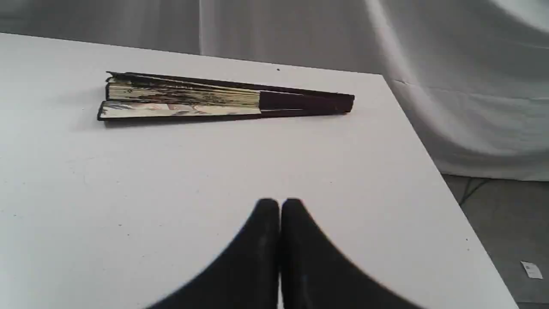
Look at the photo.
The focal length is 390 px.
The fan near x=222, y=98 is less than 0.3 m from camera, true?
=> no
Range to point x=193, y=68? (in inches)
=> about 24.6 in
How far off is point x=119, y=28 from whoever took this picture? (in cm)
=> about 120.8 cm
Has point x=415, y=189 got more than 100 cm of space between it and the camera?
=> no
